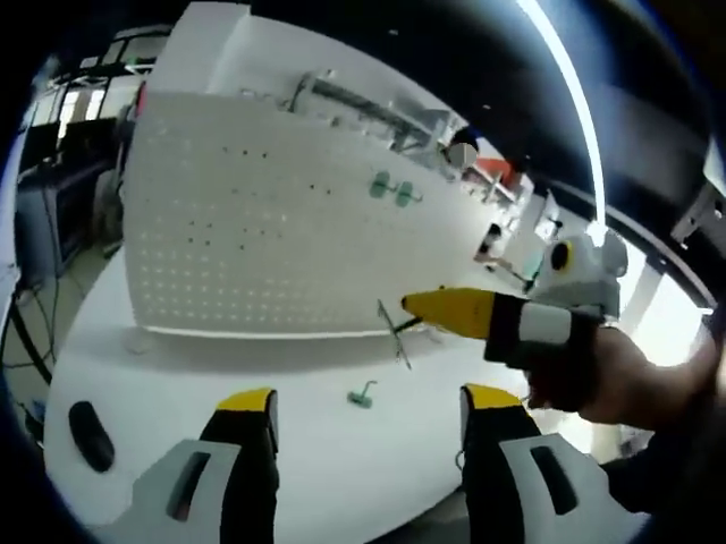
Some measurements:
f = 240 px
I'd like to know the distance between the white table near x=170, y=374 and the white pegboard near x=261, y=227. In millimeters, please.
Looks like 267 mm.
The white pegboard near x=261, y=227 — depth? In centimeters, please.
The camera is 30.4 cm from the white pegboard near x=261, y=227.
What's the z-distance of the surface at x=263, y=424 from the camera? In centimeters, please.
Roughly 7.3 cm.
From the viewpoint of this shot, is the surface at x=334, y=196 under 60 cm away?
Yes
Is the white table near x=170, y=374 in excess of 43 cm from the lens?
No
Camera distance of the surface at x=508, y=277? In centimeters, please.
The depth is 201.7 cm.
